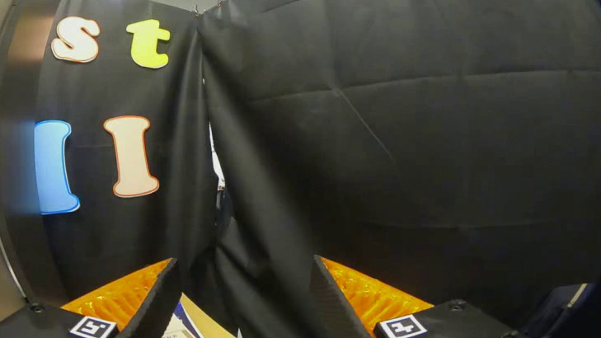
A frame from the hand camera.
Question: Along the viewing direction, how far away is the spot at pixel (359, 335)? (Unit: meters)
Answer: 0.077m

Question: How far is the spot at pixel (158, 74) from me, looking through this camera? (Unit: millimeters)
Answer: 847mm

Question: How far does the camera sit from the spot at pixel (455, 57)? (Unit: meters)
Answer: 0.481m

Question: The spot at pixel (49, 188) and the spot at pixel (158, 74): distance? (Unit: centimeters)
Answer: 63.8cm

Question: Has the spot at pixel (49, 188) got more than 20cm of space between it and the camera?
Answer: Yes

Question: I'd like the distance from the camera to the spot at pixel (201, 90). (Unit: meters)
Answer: 0.952m

